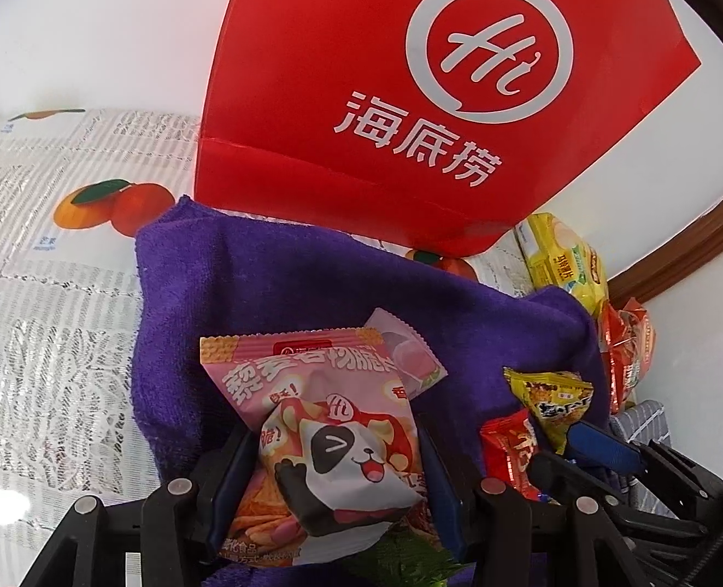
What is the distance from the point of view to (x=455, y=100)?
0.462ft

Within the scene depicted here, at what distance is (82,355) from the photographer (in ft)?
0.376

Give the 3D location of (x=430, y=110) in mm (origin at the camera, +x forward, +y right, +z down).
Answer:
(146, 35, -92)

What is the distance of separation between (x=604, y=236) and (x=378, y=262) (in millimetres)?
459

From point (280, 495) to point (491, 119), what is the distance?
0.612ft

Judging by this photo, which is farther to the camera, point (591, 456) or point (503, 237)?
point (503, 237)

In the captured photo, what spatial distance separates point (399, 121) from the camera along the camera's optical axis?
0.153 metres

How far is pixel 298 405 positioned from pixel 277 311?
75 millimetres

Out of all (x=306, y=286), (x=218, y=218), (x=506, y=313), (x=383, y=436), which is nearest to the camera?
(x=383, y=436)

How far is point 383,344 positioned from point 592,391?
15.9 cm

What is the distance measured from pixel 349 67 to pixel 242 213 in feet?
0.374

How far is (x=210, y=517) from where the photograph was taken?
0.060 m

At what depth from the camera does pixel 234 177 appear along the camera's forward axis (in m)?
0.176

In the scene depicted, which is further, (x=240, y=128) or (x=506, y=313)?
(x=506, y=313)

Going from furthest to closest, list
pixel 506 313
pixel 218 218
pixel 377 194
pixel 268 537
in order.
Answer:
pixel 506 313 > pixel 377 194 > pixel 218 218 > pixel 268 537

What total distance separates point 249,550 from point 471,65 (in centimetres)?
20.2

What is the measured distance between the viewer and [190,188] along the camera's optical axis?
196mm

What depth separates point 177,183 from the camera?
0.631ft

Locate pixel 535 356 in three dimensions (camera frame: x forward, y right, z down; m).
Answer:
(0.253, 0.148, 0.049)

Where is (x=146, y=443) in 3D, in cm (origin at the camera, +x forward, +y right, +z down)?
(11.1, -9.2, 6.2)

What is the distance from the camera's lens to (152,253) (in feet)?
0.434

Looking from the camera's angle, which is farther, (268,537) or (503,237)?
(503,237)

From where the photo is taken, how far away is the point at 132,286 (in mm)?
143
